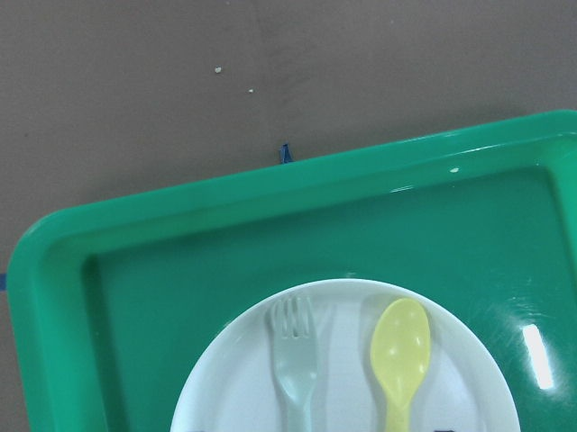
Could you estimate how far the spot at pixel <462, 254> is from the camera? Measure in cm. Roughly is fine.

It's 24 cm away.

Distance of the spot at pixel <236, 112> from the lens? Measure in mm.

Looks like 247 mm.

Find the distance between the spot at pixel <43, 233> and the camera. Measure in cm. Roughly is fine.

It's roughly 21 cm from the lens.

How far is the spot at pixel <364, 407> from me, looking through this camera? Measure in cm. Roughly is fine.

Around 23 cm.

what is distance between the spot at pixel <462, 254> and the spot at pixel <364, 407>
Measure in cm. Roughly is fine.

roughly 10 cm

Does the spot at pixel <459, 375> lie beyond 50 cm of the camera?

No.

